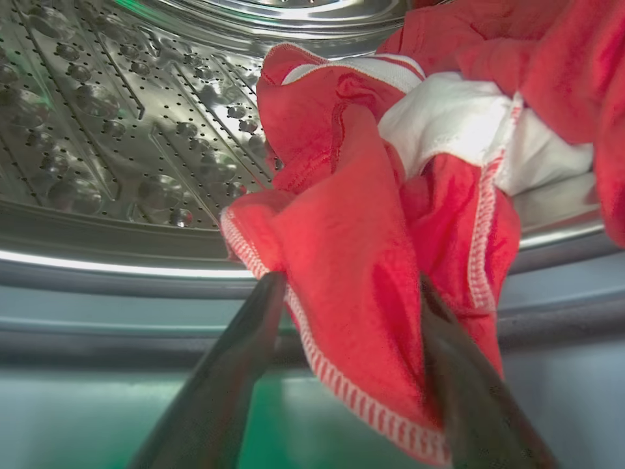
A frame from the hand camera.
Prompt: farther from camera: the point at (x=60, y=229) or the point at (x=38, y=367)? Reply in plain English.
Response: The point at (x=60, y=229).

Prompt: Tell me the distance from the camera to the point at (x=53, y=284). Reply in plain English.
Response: Close to 123mm.

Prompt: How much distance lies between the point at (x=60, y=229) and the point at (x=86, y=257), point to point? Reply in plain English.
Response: approx 22mm

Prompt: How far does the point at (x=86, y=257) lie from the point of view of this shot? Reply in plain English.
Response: 130mm from the camera.

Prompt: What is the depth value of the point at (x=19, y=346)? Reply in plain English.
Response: It's roughly 111mm from the lens.

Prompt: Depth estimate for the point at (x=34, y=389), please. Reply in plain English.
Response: Estimated at 107mm.

